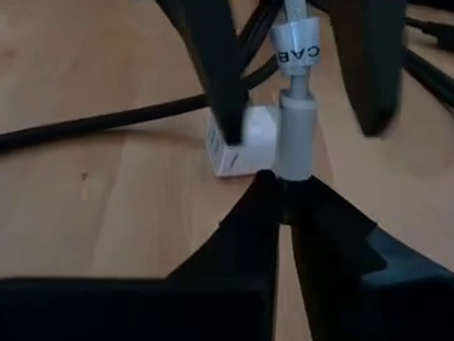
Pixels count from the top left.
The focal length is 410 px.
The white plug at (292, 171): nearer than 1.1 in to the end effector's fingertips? yep
